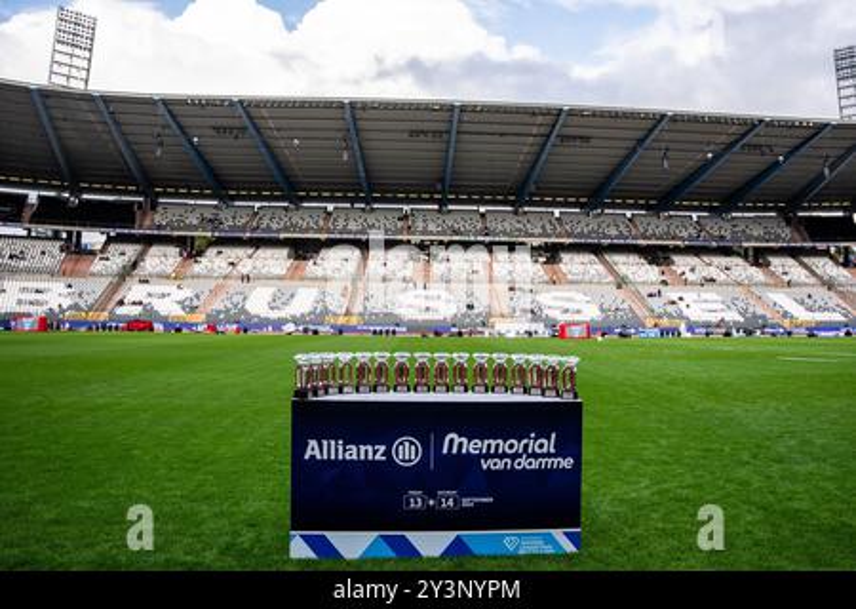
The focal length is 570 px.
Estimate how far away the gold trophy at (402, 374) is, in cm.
487.9
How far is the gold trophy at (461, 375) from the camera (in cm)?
507.4
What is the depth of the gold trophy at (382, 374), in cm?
483.2
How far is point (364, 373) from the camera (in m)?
4.947
